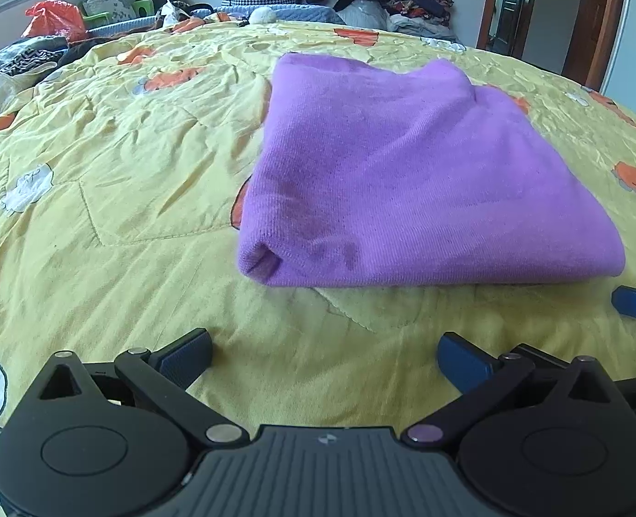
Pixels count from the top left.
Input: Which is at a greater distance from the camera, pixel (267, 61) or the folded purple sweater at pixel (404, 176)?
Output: Pixel (267, 61).
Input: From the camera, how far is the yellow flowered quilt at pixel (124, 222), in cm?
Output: 19.8 centimeters.
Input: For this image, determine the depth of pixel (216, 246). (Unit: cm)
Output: 18.6 centimeters.
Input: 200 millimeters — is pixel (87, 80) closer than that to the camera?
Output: No.
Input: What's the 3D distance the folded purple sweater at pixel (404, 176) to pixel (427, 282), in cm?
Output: 7.7 centimeters.
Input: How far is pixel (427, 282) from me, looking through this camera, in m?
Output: 0.162 meters.
